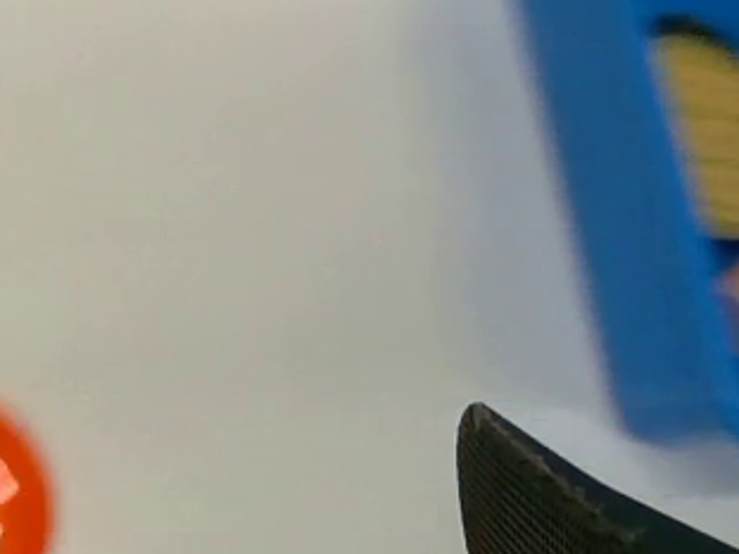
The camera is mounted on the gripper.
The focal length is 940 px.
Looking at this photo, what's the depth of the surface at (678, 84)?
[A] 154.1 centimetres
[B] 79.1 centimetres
[B] 79.1 centimetres
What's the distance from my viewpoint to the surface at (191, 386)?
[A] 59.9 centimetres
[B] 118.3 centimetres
[A] 59.9 centimetres
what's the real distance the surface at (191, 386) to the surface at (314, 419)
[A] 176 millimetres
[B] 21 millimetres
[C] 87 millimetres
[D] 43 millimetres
[C] 87 millimetres
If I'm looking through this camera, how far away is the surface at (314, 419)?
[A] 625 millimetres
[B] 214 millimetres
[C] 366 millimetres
[A] 625 millimetres
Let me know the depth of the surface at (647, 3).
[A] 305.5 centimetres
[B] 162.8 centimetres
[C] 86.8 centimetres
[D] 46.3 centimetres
[C] 86.8 centimetres
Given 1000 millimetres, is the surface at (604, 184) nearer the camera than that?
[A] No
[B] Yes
[B] Yes
